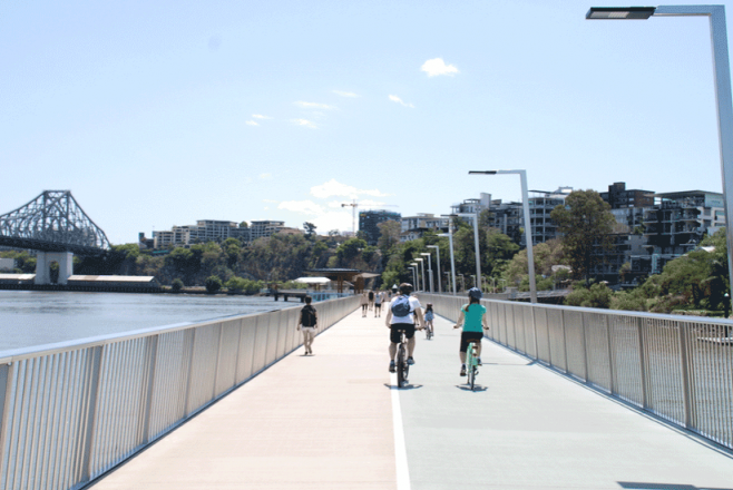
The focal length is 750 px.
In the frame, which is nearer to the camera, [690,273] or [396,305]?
[396,305]

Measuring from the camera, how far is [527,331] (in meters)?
18.3

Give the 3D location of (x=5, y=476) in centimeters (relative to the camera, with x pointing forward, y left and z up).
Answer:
(469, 226, -145)

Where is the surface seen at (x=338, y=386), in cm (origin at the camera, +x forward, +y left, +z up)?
(1221, 46, -232)

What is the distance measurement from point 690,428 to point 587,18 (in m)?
5.18

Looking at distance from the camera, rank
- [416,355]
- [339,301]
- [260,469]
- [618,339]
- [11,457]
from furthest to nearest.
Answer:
[339,301], [416,355], [618,339], [260,469], [11,457]

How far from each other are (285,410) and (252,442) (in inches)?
83.7

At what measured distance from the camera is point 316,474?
6.33 meters

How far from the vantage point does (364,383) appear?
12.7 meters

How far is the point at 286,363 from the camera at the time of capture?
1653 cm

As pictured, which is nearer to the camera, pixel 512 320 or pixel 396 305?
pixel 396 305

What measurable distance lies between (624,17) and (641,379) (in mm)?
4726

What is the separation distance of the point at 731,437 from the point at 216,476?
509 centimetres

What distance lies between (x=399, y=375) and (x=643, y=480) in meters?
6.04

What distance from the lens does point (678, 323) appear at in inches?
339

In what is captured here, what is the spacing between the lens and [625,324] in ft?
34.3

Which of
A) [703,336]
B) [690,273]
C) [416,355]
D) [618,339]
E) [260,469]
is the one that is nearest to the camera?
[260,469]

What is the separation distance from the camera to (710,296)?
7450 cm

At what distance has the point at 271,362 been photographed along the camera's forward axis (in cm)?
1656

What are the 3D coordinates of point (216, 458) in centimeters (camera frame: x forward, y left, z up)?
(695, 139, -198)

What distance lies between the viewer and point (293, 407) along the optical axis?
10.1 metres

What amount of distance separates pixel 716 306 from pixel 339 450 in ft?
243

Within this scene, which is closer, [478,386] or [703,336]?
[703,336]
